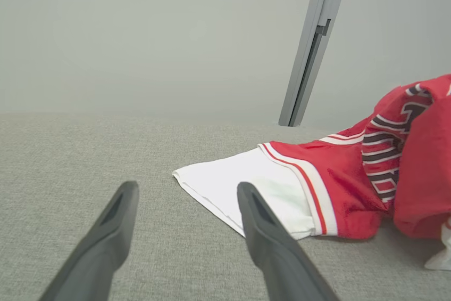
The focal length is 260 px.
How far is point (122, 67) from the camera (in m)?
0.648
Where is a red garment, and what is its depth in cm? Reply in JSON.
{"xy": [420, 150], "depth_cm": 17.3}
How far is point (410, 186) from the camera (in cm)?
17.8
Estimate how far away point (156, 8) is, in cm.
57.4
